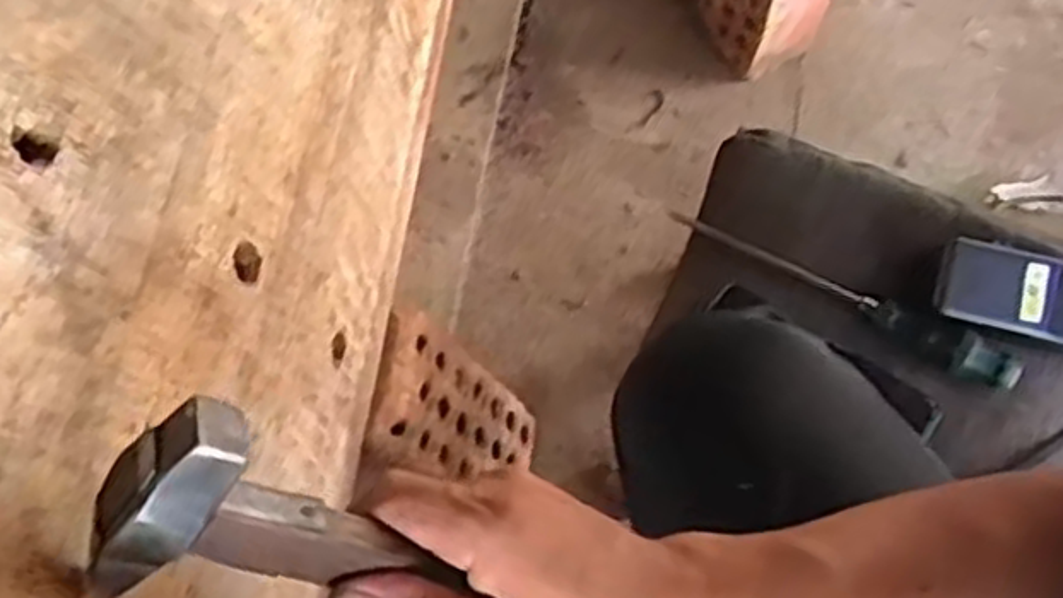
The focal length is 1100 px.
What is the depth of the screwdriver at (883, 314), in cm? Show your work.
Opposite edges: (687, 216), (1001, 389)
Physical size parallel to the image plane ≈ 24.9 cm
Size in the image = √((1001 - 687)² + (389 - 216)²) = 359 px
Distance from the camera = focal length · physical size / size in the image = 1100 · 24.9 / 359 = 76.3 cm
